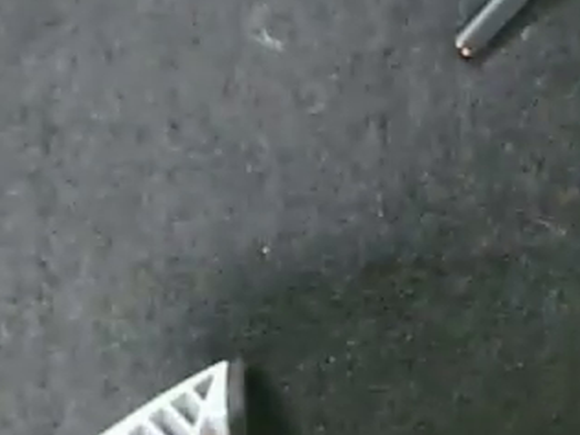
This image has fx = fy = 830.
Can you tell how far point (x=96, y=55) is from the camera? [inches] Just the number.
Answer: 4.7
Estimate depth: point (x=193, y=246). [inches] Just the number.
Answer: 4.9
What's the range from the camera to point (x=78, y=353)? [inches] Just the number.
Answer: 4.8
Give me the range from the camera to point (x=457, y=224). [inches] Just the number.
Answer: 5.0
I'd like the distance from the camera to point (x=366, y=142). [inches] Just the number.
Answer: 4.9
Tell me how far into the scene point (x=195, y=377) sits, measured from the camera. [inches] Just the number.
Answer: 4.5
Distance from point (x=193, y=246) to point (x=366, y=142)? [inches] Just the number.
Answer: 1.2
